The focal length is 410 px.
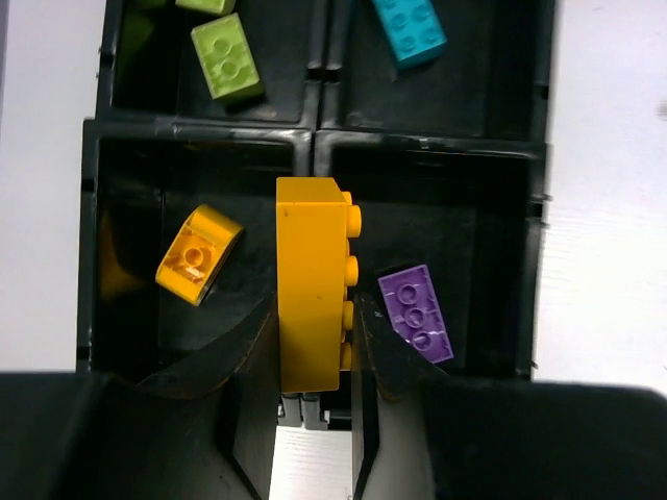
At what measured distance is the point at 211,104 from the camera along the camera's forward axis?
28.6cm

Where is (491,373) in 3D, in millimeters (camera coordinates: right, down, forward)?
(95, 69, 239)

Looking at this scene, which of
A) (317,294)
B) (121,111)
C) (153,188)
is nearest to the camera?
(317,294)

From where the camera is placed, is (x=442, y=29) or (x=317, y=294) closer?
(x=317, y=294)

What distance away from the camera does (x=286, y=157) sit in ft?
0.707

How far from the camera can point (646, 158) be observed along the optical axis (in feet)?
0.933

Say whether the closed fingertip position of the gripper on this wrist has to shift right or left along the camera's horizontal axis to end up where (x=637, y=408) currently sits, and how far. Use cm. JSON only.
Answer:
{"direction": "right", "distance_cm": 3.0}

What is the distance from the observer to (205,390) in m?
0.064

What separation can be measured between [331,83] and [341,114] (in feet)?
0.053

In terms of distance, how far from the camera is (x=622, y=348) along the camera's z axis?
0.285 meters

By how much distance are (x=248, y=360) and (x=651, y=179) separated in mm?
325

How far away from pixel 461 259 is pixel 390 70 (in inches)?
5.60

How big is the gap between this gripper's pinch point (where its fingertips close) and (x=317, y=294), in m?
0.034

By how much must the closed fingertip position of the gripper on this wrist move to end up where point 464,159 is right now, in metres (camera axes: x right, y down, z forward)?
(0.078, -0.069, 0.069)

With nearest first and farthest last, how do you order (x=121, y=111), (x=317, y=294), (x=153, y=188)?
(x=317, y=294) → (x=121, y=111) → (x=153, y=188)

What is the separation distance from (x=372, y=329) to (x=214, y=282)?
20.0 centimetres

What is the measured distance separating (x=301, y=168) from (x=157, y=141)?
76 mm

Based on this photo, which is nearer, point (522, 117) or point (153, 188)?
point (522, 117)

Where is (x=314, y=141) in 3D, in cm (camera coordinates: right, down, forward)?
(-0.8, -5.8, 20.5)

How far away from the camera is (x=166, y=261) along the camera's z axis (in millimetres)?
259

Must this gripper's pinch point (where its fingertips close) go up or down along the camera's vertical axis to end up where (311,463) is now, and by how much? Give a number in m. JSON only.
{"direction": "down", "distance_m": 0.131}

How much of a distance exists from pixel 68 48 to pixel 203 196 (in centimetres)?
15.1

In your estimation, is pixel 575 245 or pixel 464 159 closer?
pixel 464 159

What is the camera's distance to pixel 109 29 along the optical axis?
0.691 ft

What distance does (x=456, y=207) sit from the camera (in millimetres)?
280

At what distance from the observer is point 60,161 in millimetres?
294

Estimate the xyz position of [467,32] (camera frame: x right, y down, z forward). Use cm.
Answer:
(9.7, -15.8, 28.4)
